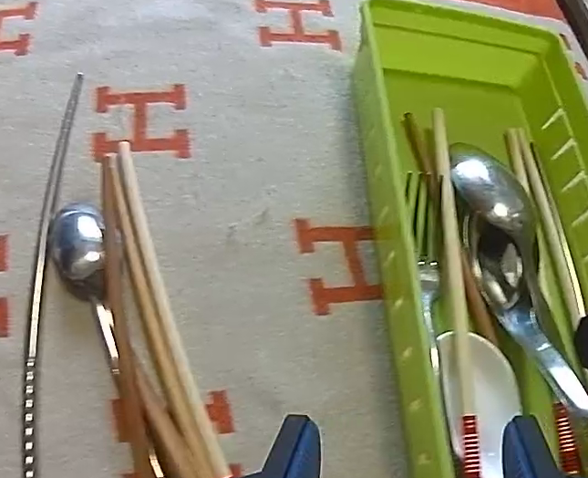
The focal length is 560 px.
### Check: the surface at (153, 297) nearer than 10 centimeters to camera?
No.

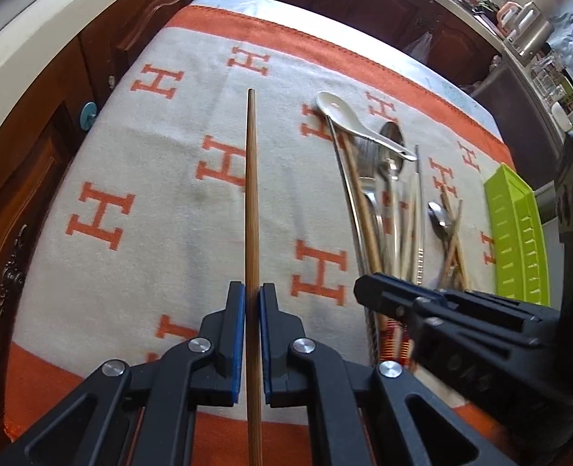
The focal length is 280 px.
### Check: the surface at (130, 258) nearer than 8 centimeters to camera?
No.

